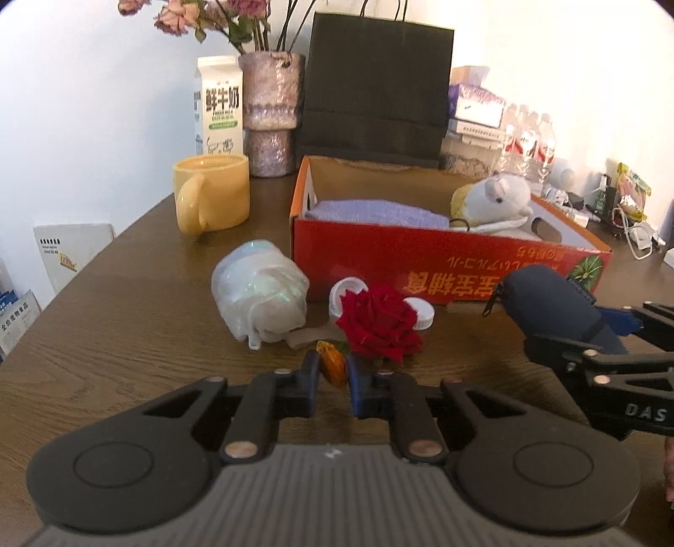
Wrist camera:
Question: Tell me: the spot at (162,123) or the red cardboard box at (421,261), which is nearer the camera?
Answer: The red cardboard box at (421,261).

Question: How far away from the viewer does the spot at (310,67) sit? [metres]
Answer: 0.456 m.

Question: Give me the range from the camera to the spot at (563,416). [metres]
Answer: I'd estimate 0.161 m.

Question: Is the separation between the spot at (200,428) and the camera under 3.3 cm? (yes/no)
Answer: No

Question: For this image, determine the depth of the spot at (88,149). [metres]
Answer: The camera is 0.609 m from the spot at (88,149).

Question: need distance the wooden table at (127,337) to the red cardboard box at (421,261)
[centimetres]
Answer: It's about 23.3 cm.

